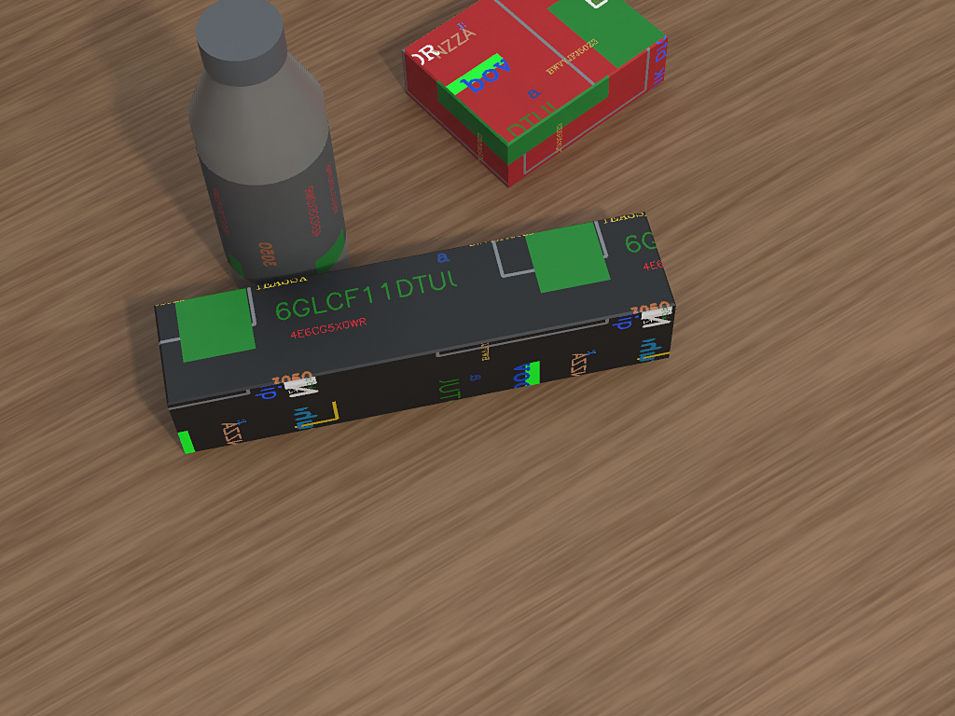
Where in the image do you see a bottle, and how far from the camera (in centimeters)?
(265, 148), 59.2 centimeters

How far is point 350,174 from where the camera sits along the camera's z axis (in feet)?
2.332

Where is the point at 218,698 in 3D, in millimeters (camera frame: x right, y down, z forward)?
(-92, 121, 591)

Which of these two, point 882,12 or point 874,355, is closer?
point 874,355

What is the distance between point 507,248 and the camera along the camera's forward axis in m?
0.641

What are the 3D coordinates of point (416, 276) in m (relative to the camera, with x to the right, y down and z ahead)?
(-0.023, -0.031, 0.635)

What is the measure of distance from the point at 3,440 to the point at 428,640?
7.36 inches

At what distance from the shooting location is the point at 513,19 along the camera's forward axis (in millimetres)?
715

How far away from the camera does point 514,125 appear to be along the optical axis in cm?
68.5

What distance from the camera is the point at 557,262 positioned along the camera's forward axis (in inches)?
25.07

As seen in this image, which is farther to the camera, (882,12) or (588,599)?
(882,12)

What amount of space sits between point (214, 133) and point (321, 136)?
0.131 feet

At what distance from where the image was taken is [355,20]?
0.757 meters

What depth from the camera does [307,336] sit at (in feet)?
2.043

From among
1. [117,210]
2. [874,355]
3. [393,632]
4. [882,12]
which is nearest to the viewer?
[393,632]

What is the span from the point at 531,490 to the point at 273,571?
10.1 centimetres

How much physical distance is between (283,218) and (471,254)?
0.240ft

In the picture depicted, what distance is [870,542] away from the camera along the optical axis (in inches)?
24.22
